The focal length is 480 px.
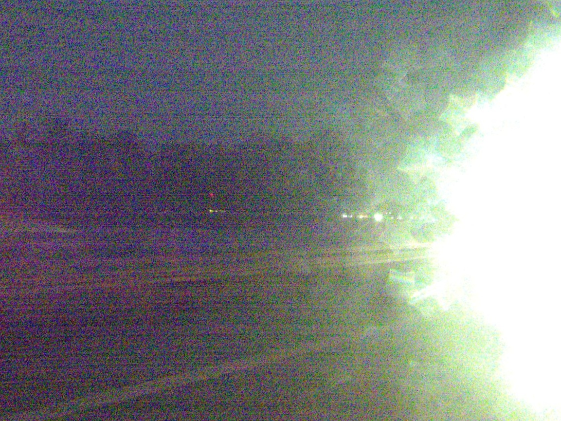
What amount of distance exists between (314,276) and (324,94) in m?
9.95

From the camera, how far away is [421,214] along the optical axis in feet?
106

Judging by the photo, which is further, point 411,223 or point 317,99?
point 411,223

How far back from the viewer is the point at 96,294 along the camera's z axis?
8124 millimetres

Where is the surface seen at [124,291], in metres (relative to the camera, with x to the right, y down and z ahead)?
(-2.84, 1.42, 8.57)

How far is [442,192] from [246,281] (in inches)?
3000

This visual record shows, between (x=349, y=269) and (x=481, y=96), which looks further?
(x=349, y=269)

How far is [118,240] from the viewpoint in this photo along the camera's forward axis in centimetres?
6503

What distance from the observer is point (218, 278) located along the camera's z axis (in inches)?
409

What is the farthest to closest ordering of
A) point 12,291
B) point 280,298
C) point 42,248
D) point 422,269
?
point 42,248
point 422,269
point 280,298
point 12,291

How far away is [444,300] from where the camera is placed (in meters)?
10.0

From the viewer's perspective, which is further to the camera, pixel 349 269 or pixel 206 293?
pixel 349 269

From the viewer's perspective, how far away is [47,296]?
7643 millimetres

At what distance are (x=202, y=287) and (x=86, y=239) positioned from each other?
202ft

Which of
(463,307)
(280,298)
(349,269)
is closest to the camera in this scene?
(463,307)

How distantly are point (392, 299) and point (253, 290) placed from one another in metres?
2.89

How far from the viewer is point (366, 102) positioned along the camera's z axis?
2646mm

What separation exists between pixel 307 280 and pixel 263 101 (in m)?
9.75

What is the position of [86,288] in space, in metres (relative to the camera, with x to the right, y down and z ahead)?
(-3.39, 1.31, 8.17)

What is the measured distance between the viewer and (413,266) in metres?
15.7

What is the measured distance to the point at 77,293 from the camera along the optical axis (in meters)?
8.04

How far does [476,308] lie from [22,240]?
59.8 metres

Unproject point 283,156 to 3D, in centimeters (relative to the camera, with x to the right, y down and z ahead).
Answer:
(1, -28, 260)
